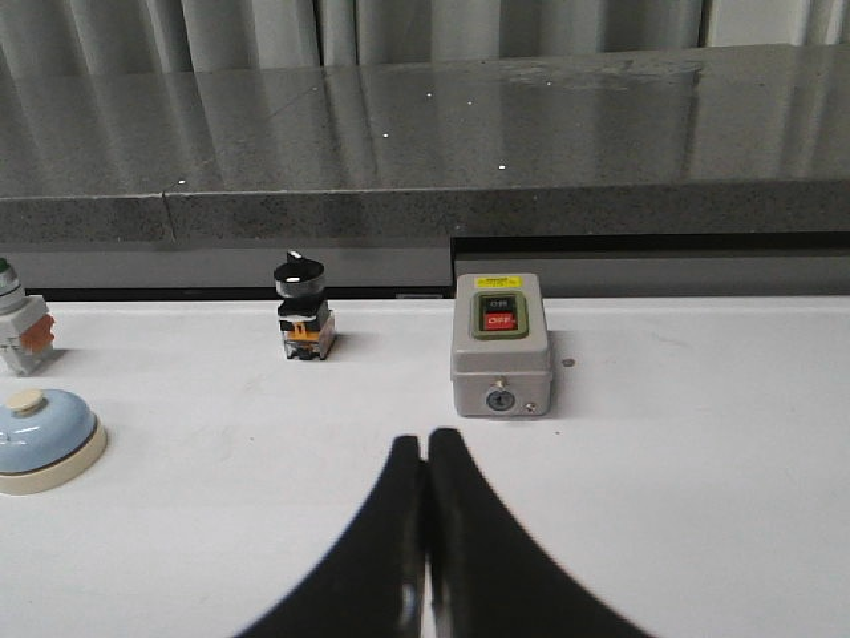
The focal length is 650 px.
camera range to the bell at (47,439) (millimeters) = 365
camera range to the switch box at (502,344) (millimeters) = 374
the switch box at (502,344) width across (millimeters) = 57
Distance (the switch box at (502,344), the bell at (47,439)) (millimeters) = 259
